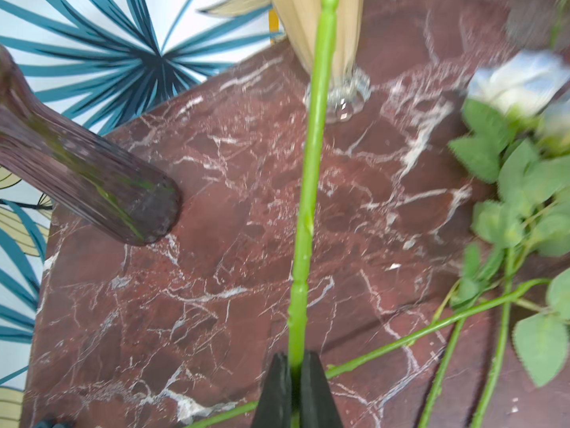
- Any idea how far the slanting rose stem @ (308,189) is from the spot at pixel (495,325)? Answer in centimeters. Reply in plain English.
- Straight line: 25.3cm.
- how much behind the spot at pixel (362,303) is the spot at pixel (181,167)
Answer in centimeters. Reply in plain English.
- Approximately 15.5cm.
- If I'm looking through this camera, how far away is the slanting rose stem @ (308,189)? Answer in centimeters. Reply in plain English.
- Estimated at 7.2cm.
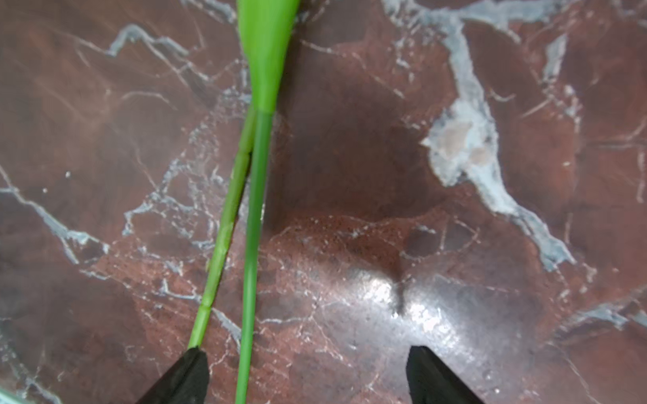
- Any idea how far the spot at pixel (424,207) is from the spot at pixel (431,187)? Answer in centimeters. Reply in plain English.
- Straight line: 0.7cm.
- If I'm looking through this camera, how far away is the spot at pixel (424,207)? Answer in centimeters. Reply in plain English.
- Estimated at 9.6cm.
